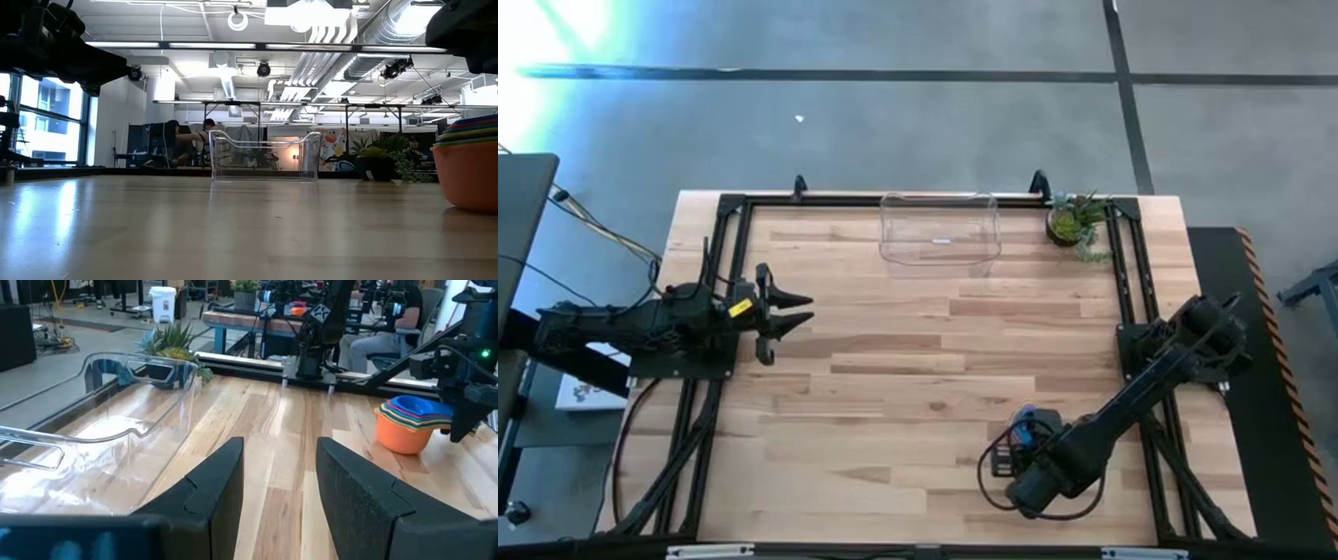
- gap fingertips the measuring cups at (417, 420): 439 mm
